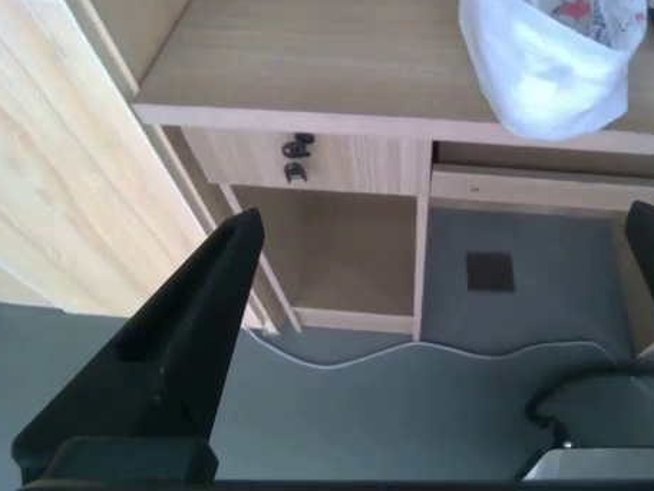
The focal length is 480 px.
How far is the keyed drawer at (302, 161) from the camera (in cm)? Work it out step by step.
Physical span ~ 28.5 cm
Edge pixels: (195, 156), (429, 167)
Span in pixels = sqrt((429 - 195)**2 + (167 - 156)**2) = 234 px
Distance from the camera = focal length * physical span / span in pixels = 480 * 28.5 / 234 = 58.5 cm
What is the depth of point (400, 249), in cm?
111.3
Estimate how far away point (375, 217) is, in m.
1.162
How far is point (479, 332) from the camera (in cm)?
113.1
